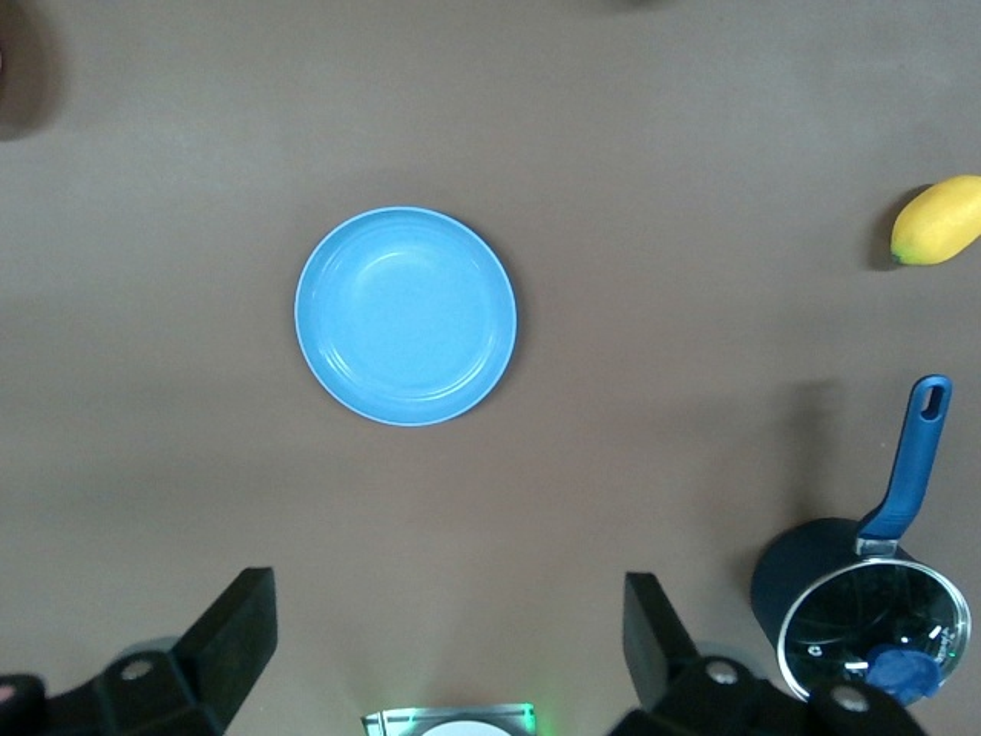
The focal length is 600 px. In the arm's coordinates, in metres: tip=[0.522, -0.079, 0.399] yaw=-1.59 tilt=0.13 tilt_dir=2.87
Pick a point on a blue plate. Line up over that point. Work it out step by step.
Blue plate: pixel (406, 315)
Going straight down, the gripper lands at: (492, 331)
Error right in the picture ≈ -0.079 m
Error up in the picture ≈ 0.015 m
Picture right, in the arm's axes = (cos(yaw), sin(yaw)) = (cos(-1.59), sin(-1.59)) = (-0.019, -1.000)
Picture up, in the arm's axes = (-sin(yaw), cos(yaw)) = (1.000, -0.019)
Move = error right × picture right + error up × picture up = -0.079 × (-0.019, -1.000) + 0.015 × (1.000, -0.019) = (0.017, 0.079) m
Goal = tip + move = (0.522, -0.079) + (0.017, 0.079) = (0.539, 0.000) m
Length of the move = √(0.017² + 0.079²) = 0.081 m
Already lined up (within 0.02 m)? 0.081 ≥ 0.02, so no
